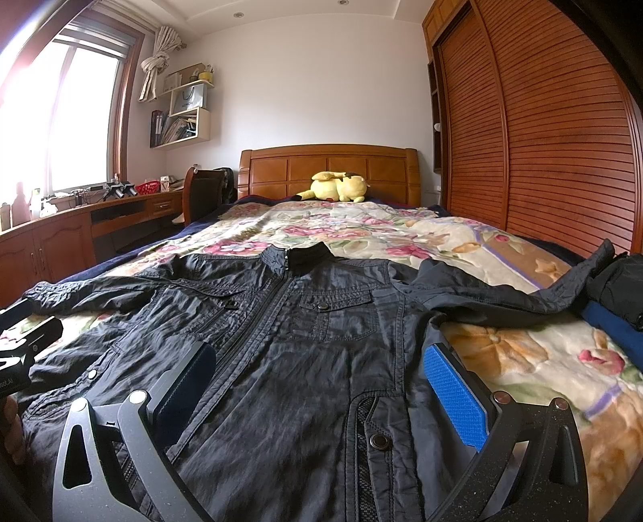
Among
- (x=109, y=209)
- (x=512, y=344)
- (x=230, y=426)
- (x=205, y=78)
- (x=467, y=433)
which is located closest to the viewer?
(x=467, y=433)

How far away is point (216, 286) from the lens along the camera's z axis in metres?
0.462

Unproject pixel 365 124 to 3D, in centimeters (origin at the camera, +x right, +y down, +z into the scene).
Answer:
(45.3, -135.8, 195.8)

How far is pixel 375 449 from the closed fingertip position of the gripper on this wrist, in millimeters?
117

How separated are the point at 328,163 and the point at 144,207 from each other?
1579 mm

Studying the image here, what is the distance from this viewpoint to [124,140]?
1533 millimetres

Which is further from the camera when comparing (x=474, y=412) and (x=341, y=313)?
(x=341, y=313)

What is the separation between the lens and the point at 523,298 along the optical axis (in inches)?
11.79

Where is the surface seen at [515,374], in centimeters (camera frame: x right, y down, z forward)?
(24.3, 12.4, 21.1)

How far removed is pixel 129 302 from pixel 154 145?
8.001ft

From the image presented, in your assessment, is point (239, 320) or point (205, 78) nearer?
point (239, 320)

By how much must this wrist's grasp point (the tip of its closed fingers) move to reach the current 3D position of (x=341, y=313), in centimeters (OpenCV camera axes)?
(3.8, 2.5, 24.0)

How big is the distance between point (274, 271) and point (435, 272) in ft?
1.114

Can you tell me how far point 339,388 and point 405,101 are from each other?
98.13 inches

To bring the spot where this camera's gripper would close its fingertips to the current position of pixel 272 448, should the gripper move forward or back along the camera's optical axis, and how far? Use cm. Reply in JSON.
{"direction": "forward", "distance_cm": 2.9}

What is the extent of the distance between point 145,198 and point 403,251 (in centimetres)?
180.3

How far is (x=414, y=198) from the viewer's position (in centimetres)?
201.8

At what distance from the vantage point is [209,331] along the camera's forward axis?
324 mm

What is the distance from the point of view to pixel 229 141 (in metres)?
2.118

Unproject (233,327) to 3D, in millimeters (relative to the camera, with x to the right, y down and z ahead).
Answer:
(-117, 77, 336)

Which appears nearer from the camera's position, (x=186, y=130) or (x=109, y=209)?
(x=109, y=209)

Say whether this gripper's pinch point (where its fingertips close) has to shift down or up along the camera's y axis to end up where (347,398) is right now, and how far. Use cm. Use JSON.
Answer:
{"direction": "down", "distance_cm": 8.3}

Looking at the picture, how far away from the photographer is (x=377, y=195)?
2040mm

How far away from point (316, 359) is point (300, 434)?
10.3 cm

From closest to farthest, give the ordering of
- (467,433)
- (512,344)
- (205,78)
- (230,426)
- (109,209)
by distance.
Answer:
(467,433), (230,426), (512,344), (109,209), (205,78)

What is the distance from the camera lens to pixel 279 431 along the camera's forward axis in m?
0.175

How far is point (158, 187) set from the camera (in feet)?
6.051
